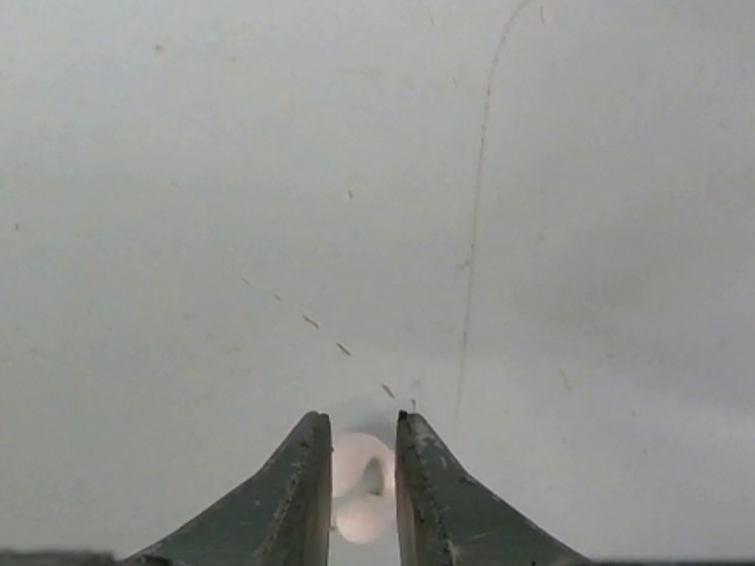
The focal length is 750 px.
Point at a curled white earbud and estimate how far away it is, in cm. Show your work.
Position in the image: (362, 516)
Edge pixels: (364, 433), (364, 542)
Span in pixels = 542 - 433 = 109 px
Actual span ~ 2.9 cm
Distance = focal length * actual span / span in pixels = 750 * 2.9 / 109 = 20.0 cm
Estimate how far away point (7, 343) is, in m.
0.19
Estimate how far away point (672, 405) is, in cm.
19.6
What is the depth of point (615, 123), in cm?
19.2
